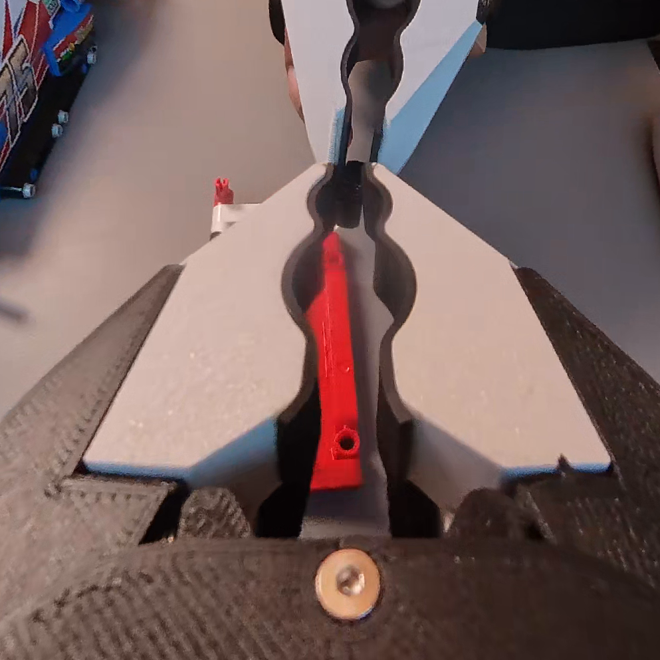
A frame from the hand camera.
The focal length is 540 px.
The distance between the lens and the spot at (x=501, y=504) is 6.4 cm.
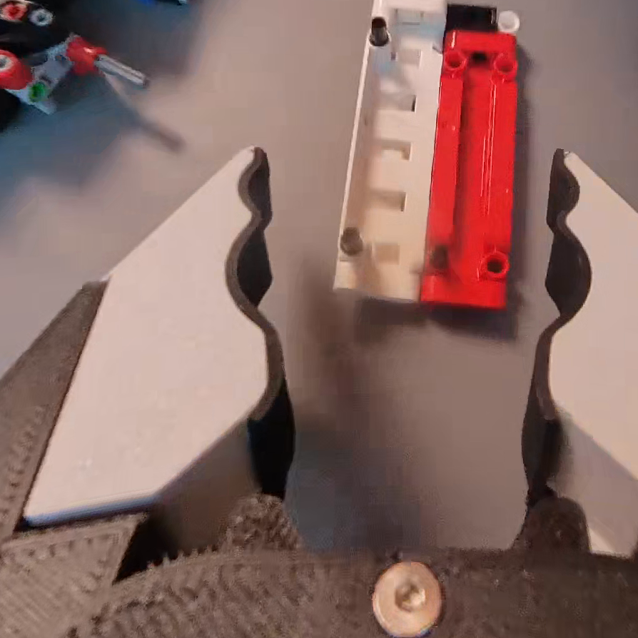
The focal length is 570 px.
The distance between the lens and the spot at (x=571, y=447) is 6.8 cm.
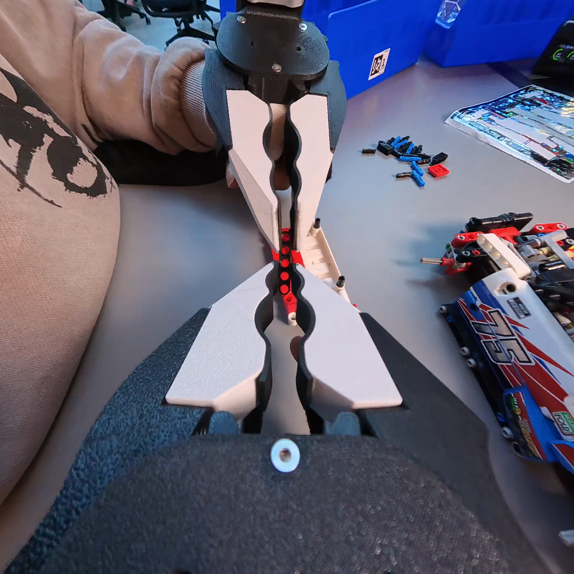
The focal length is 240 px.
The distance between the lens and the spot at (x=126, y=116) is 25.7 cm.
